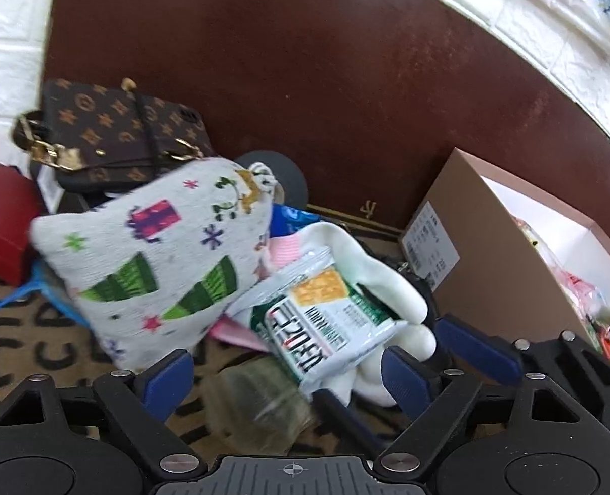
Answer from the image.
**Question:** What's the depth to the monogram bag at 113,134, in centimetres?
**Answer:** The depth is 19.2 centimetres.

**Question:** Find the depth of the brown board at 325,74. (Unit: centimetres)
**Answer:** It's about 28.4 centimetres away.

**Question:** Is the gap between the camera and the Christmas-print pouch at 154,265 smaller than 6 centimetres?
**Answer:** No

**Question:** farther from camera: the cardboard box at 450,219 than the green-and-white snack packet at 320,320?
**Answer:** Yes

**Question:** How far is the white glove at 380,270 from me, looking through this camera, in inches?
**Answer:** About 8.3 inches from the camera.

